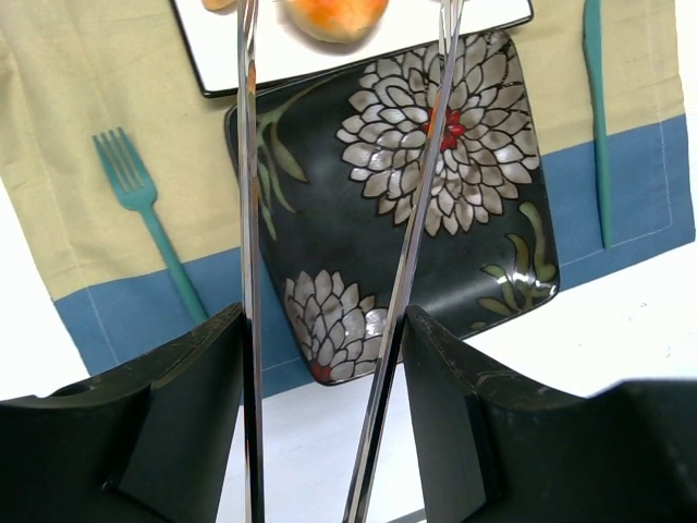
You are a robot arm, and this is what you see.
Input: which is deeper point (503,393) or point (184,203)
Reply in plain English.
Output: Of point (503,393) and point (184,203), the one with the larger depth is point (184,203).
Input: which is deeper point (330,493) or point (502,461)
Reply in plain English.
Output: Of point (330,493) and point (502,461), the one with the larger depth is point (330,493).
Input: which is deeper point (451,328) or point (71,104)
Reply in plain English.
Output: Of point (451,328) and point (71,104), the one with the larger depth is point (451,328).
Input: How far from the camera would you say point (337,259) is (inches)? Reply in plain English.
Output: From the viewpoint of this photo, point (337,259) is 11.4 inches away.
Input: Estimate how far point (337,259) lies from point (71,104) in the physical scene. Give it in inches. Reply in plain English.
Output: Between point (71,104) and point (337,259), the distance is 7.3 inches.
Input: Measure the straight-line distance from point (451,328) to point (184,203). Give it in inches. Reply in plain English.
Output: Straight-line distance, point (451,328) to point (184,203): 7.9 inches.
